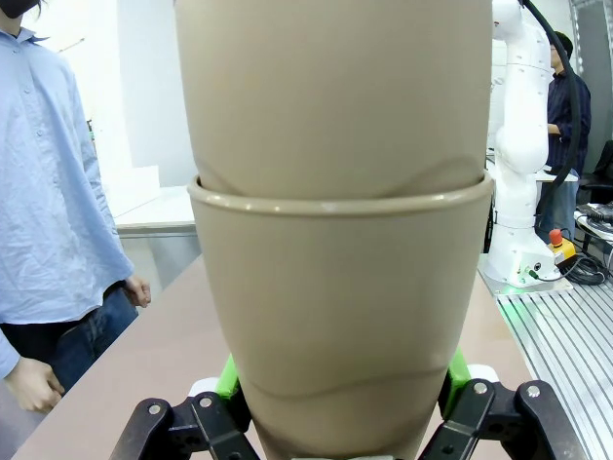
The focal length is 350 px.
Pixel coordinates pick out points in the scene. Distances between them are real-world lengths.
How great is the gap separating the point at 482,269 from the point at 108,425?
0.905 m

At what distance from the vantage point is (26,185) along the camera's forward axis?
452 millimetres

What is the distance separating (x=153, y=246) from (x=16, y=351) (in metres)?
1.733

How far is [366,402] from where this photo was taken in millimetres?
83

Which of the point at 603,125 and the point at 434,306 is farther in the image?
the point at 603,125

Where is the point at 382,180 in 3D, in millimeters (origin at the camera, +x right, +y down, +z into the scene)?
(14, -9, 62)

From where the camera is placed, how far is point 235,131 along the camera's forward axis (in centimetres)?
6.3

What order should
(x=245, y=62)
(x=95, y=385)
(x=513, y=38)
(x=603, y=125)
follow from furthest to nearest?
1. (x=603, y=125)
2. (x=513, y=38)
3. (x=95, y=385)
4. (x=245, y=62)

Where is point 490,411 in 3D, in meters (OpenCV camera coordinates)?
(0.053, 0.052, 0.083)

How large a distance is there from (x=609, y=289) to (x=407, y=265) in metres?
1.003

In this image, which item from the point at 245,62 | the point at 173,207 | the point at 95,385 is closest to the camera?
the point at 245,62

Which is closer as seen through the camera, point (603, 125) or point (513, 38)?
point (513, 38)

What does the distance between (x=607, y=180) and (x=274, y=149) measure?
3.180 meters

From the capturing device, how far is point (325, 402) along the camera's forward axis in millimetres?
84

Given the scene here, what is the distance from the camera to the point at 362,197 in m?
0.063

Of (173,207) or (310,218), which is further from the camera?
(173,207)

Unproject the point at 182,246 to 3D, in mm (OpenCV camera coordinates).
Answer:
(-783, 96, 2132)

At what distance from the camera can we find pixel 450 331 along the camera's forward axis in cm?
8.3

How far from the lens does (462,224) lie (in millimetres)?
68

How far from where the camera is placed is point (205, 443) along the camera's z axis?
0.088 meters

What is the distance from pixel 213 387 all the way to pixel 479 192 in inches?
3.98

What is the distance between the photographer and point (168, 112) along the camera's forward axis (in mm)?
2150

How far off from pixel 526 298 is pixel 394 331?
839 millimetres
